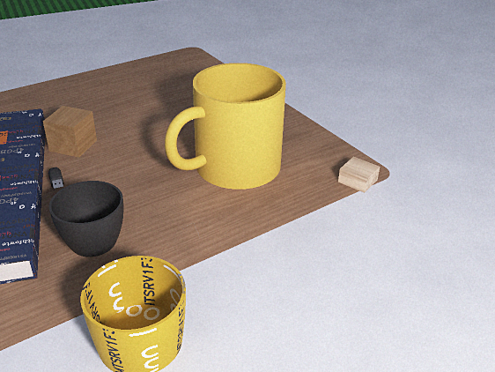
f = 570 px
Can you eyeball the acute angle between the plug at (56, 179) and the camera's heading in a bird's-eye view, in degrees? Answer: Around 24 deg.
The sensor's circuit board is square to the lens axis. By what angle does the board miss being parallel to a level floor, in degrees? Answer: Around 54 deg.
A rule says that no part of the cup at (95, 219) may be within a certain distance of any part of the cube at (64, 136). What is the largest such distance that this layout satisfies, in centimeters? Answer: Around 9.9 centimeters.
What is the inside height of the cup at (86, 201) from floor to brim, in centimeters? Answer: Around 3.4 centimeters.
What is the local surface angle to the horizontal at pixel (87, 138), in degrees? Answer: Around 90 deg.
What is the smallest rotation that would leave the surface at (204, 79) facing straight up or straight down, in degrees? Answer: Around 90 deg.
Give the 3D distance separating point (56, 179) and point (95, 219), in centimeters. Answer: Around 6.8 centimeters.
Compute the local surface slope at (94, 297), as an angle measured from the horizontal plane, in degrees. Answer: Around 86 deg.
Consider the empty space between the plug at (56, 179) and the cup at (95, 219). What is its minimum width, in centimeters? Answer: Around 4.8 centimeters.
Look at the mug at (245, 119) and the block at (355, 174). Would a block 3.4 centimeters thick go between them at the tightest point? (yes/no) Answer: Yes.
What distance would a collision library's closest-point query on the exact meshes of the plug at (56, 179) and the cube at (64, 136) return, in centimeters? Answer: Around 3.1 centimeters.
